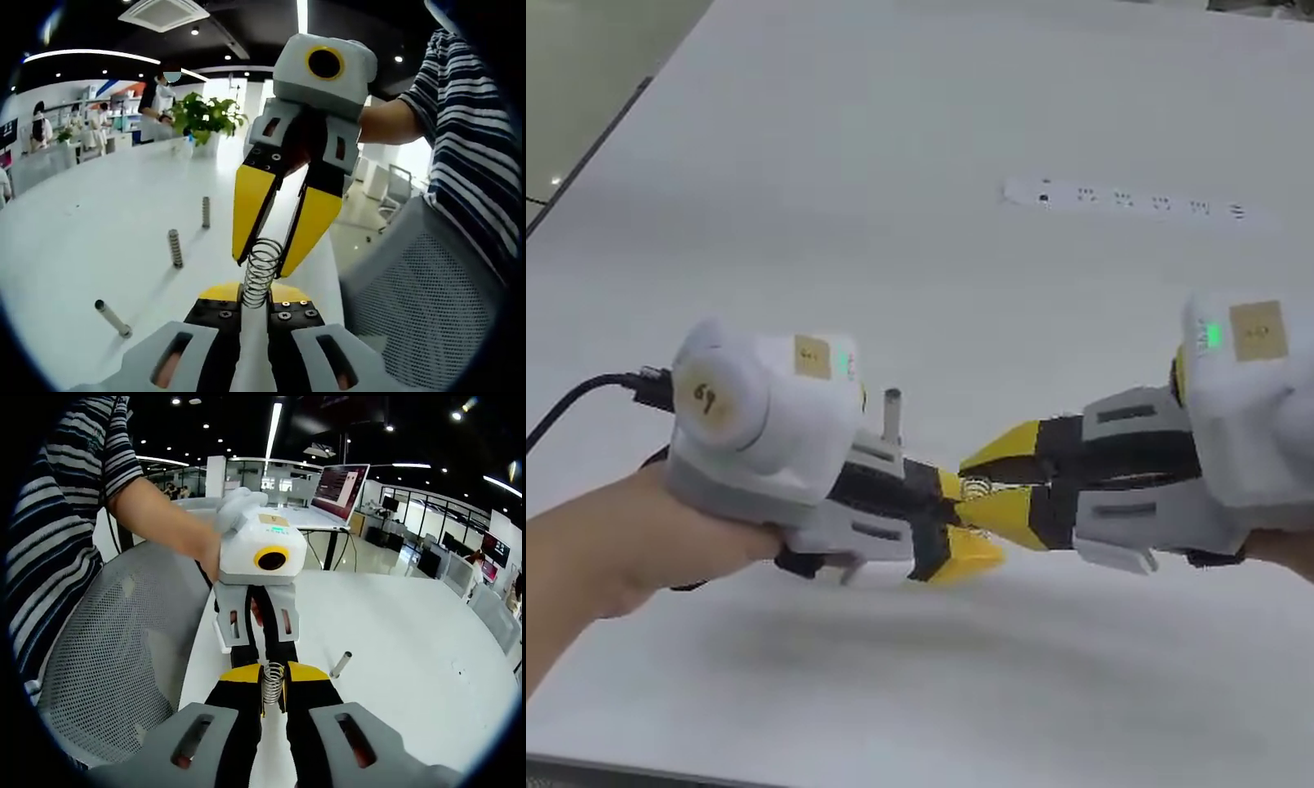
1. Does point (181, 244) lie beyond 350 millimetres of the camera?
no
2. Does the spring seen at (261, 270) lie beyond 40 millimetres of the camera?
yes
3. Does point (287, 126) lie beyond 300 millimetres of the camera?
no
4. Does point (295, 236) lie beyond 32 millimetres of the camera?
yes
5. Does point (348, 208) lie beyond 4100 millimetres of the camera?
no
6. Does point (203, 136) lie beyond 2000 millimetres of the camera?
no
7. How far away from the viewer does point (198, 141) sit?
approx. 735 millimetres
